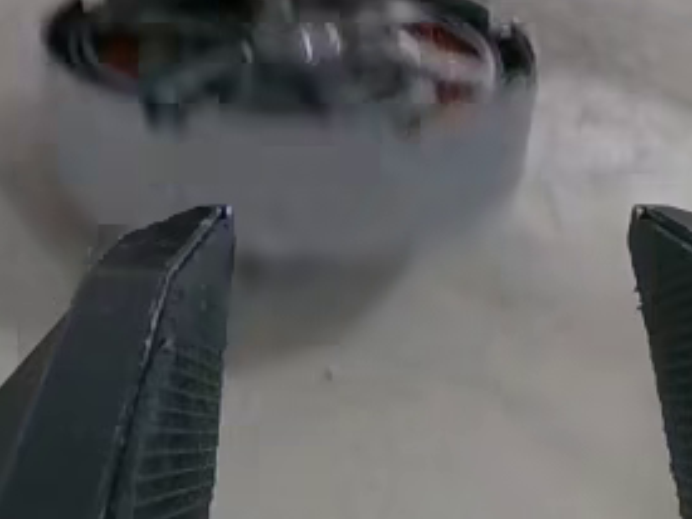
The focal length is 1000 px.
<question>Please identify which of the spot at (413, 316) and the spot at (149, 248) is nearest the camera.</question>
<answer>The spot at (149, 248)</answer>
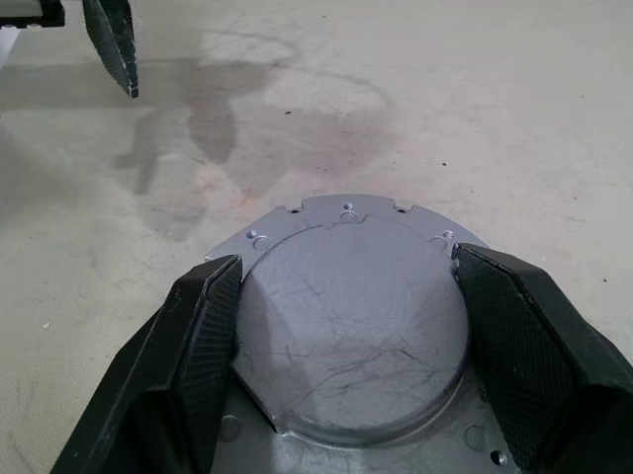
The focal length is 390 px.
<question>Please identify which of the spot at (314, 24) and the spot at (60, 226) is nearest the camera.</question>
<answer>The spot at (60, 226)</answer>
